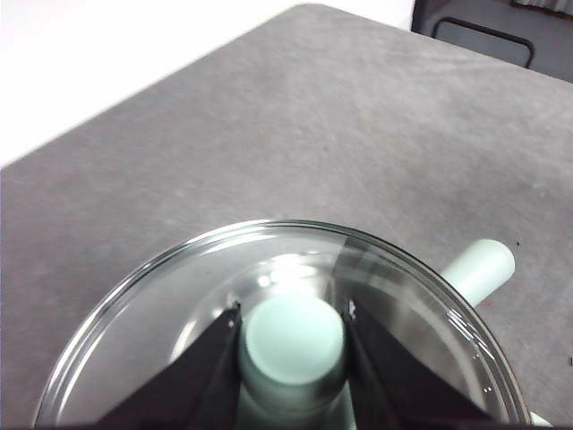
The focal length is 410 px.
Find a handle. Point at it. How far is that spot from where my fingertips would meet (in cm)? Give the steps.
Where the fingertips would meet: at (296, 313), depth ≈ 12.3 cm
Handle: at (480, 268), depth ≈ 26.5 cm
Ahead = object depth - fingertip depth = 26.5 - 12.3 = 14.2 cm
Right of the fingertips ≈ 12.0 cm
Down from the fingertips ≈ 0.5 cm
Straight-line distance = √(ahead² + right² + down²) = √(14.2² + 12.0² + 0.5²) = 18.6 cm
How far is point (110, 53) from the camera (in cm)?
53.5
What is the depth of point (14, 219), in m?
0.434
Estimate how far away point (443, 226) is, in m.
0.443
